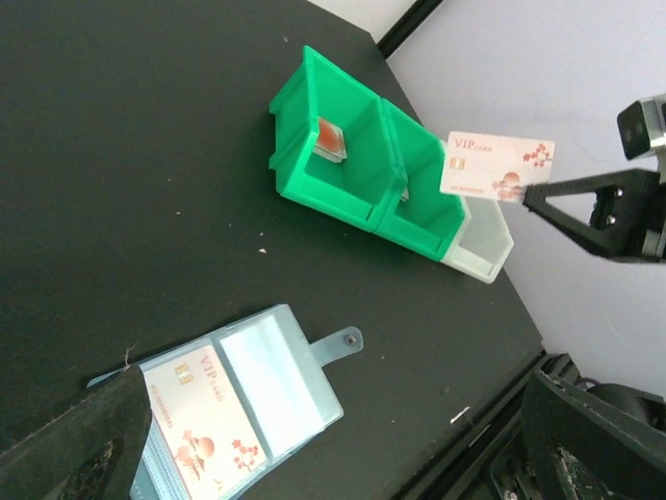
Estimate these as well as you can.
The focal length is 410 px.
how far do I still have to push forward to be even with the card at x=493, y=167 26.4 centimetres
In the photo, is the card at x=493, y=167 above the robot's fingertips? Yes
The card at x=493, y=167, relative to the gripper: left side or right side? Right
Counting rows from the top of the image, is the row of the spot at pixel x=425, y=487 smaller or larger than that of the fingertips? Larger
